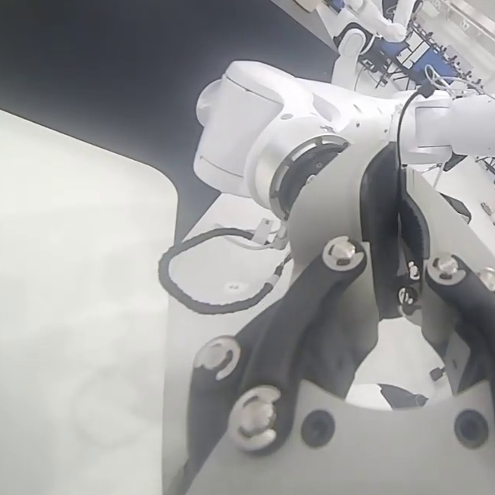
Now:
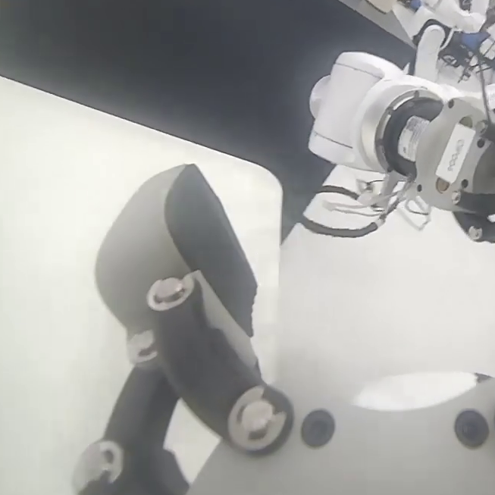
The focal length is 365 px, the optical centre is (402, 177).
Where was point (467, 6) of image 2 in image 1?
[390, 15]
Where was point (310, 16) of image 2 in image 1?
[225, 3]
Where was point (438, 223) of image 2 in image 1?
hidden
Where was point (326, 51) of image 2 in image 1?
[240, 43]
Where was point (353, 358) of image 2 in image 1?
hidden
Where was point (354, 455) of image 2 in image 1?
on the gripper
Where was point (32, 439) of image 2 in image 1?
out of view
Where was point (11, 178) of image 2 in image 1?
out of view
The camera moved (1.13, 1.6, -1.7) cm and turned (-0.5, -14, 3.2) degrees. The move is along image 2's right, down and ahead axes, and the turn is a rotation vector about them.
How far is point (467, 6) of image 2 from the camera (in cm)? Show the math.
Match in image 1: (390, 15)
Lens distortion: small
With the camera's turn undone = (390, 15) rotated by (0.5, 14, -3.2) degrees = (471, 6)
Parallax in x = 471 - 467 = 4 px, too small to triangulate
Depth by eye: about 207.1 cm
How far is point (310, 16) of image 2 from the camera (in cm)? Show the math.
Match in image 1: (225, 3)
Lens distortion: small
With the camera's turn undone = (225, 3) rotated by (0.5, 14, -3.2) degrees = (316, 21)
Parallax in x = 316 - 310 = 6 px, too small to triangulate
Depth by eye: about 73.5 cm
